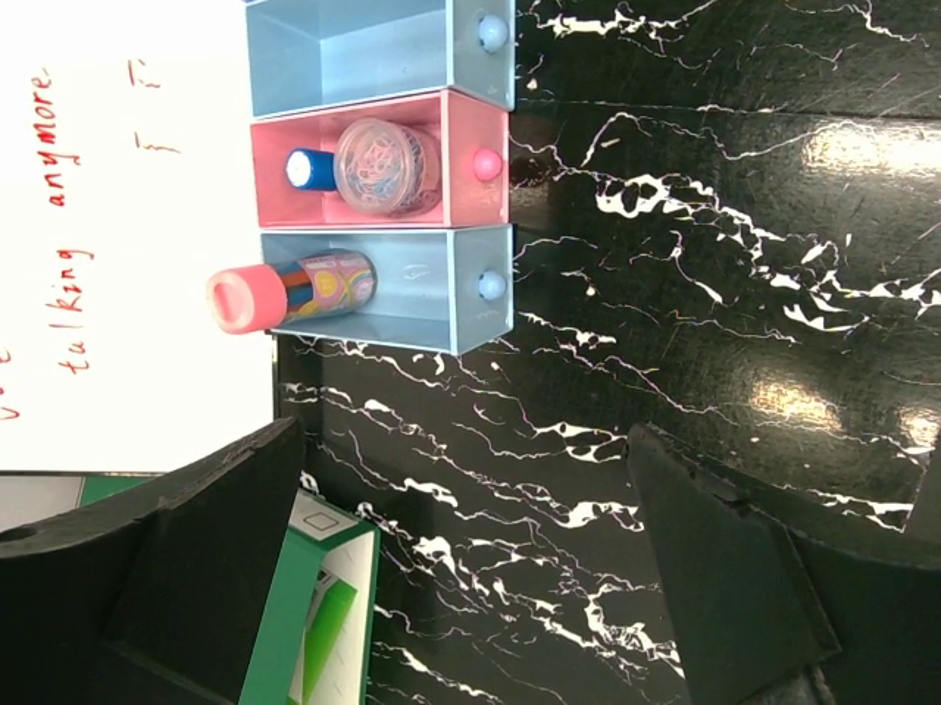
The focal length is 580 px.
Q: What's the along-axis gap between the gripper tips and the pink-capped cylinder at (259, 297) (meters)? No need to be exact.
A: About 0.17 m.
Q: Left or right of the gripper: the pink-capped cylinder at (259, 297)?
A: Left!
